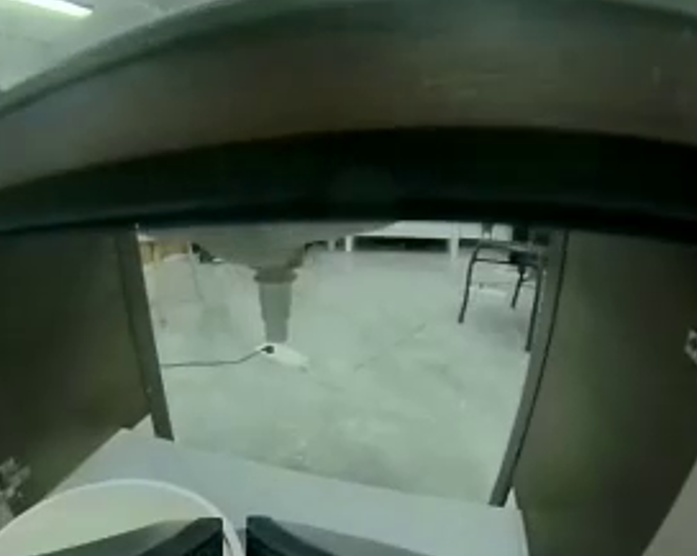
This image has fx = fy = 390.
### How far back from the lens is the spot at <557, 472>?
0.450 metres.

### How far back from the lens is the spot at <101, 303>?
0.607 metres.

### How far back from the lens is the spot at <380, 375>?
1.395 metres.

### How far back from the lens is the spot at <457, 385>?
1.343 metres.

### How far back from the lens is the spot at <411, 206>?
0.186 metres.

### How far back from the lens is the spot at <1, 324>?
0.396 metres.

